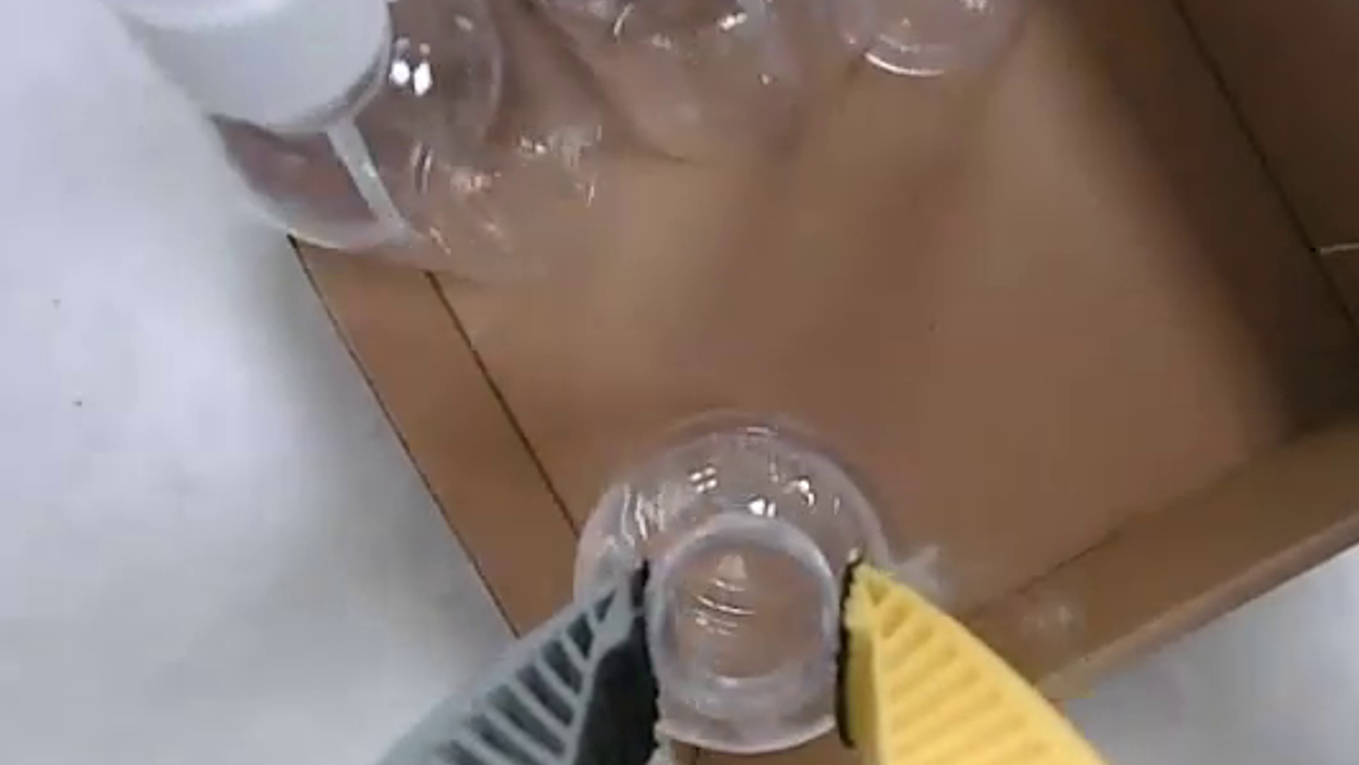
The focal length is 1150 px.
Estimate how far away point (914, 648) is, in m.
0.118
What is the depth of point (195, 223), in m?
0.231
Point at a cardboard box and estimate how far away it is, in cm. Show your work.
Pixel: (1158, 308)
Opposite edges: (830, 103), (1122, 658)
Span in pixels = √((1122 - 830)² + (658 - 103)²) = 627 px
True span ≈ 11.7 cm
Depth = focal length · true span / span in pixels = 1150 · 11.7 / 627 = 21.5 cm
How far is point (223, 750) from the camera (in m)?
0.230
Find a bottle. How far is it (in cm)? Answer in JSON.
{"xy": [333, 39], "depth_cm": 12.0}
